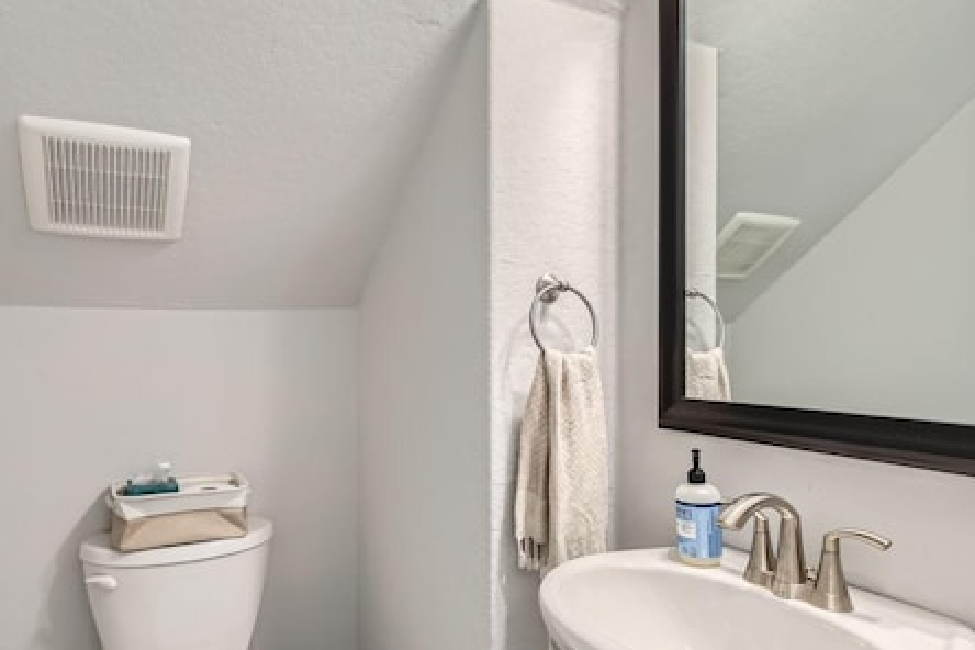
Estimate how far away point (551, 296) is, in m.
1.233
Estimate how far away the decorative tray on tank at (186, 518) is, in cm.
153.2
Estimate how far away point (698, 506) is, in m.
1.065
